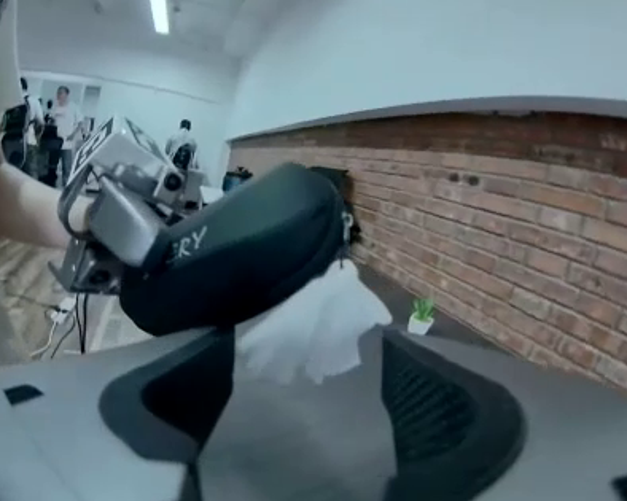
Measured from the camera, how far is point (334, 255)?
109mm

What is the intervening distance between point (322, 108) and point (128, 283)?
52.43 inches

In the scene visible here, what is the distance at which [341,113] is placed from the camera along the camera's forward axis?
1037mm

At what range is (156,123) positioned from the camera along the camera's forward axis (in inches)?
133.93

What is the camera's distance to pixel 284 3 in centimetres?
189.7

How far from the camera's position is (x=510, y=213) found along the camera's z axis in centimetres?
57.9

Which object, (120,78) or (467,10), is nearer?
(467,10)

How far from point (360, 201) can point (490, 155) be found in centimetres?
61.3

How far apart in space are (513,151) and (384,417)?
75.3cm

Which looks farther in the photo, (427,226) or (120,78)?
(120,78)

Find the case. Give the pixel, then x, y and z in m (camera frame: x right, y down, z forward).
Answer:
(225, 247), at (-0.038, -0.001, 0.099)

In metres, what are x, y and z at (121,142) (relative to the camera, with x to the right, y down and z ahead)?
(-0.156, -0.082, 0.148)

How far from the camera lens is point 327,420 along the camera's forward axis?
0.34 meters

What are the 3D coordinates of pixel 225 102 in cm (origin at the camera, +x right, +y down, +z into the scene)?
(-166.0, -271.3, 375.3)

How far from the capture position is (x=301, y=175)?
0.358ft

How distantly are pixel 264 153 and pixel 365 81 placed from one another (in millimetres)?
1642

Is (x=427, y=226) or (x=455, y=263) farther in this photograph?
(x=427, y=226)

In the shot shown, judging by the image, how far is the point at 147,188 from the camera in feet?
0.58
